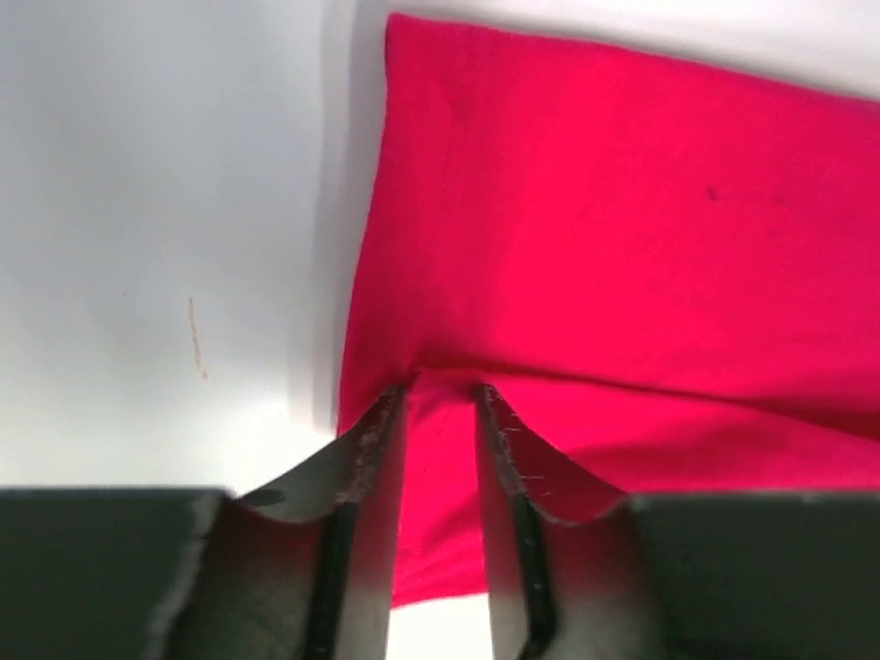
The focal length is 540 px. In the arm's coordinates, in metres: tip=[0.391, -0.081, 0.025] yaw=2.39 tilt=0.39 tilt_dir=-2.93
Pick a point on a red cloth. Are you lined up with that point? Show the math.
Red cloth: at (624, 237)
Going straight down, the gripper lands at: (431, 384)
Offset right in the picture ≈ 0.056 m
Offset up in the picture ≈ 0.038 m
Picture right, in the arm's axes = (cos(yaw), sin(yaw)) = (cos(2.39), sin(2.39)) = (-0.731, 0.683)
Picture up, in the arm's axes = (-sin(yaw), cos(yaw)) = (-0.683, -0.731)
Move = offset right × picture right + offset up × picture up = 0.056 × (-0.731, 0.683) + 0.038 × (-0.683, -0.731) = (-0.067, 0.010) m
New position = tip + move = (0.391, -0.081) + (-0.067, 0.010) = (0.324, -0.071) m
Distance to move = √((-0.067)² + 0.010²) = 0.068 m
Lined up (within 0.02 m)? 0.068 ≥ 0.02, so no
